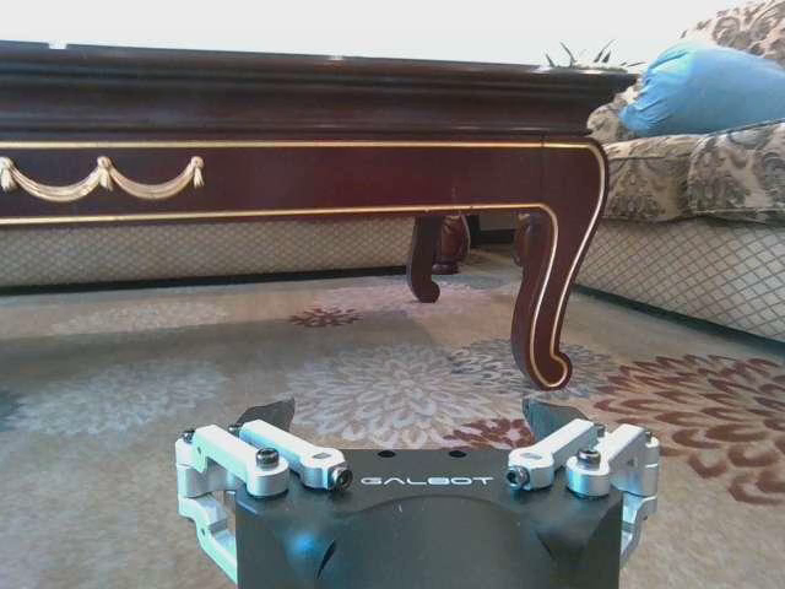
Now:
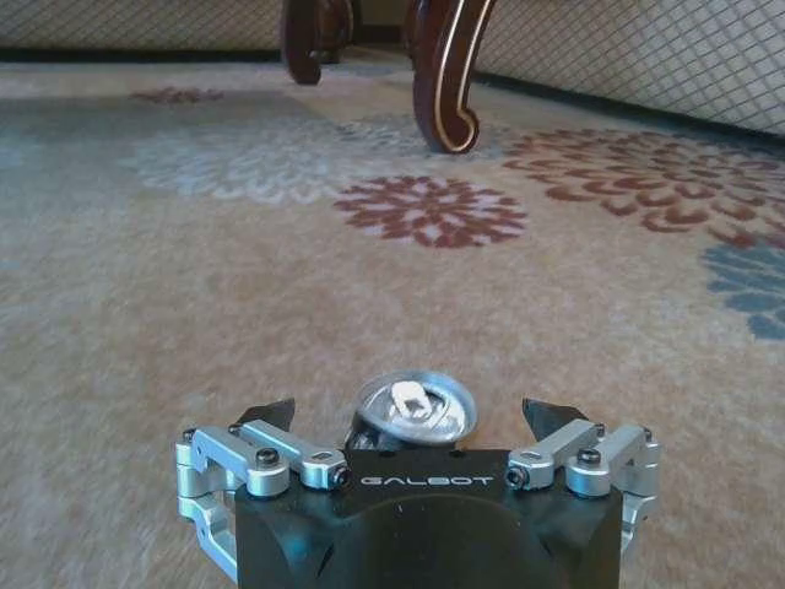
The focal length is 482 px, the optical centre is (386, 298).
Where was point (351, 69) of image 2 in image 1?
[468, 280]
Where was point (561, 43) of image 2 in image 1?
[657, 270]
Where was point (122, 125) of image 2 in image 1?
[280, 354]
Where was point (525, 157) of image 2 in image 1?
[618, 395]
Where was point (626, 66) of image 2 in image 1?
[723, 296]
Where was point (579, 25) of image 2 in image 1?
[673, 257]
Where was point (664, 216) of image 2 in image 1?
[755, 481]
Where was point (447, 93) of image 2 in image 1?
[540, 339]
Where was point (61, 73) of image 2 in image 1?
[242, 295]
